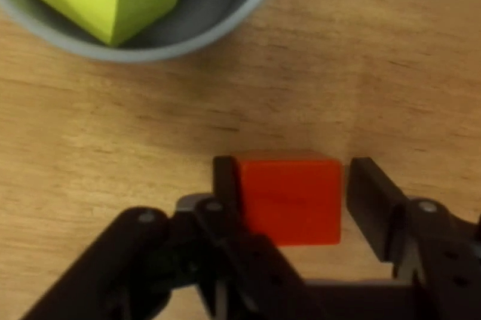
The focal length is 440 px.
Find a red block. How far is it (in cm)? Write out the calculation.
Location: (291, 200)
Edges: (289, 155), (290, 245)
Apparent span = √((290 - 289)² + (245 - 155)²) = 90 px
True span ≈ 3.0 cm
Depth = focal length × true span / apparent span = 440 × 3.0 / 90 = 14.7 cm
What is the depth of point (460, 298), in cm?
8.2
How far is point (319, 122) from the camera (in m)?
0.173
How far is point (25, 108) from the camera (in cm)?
16.6
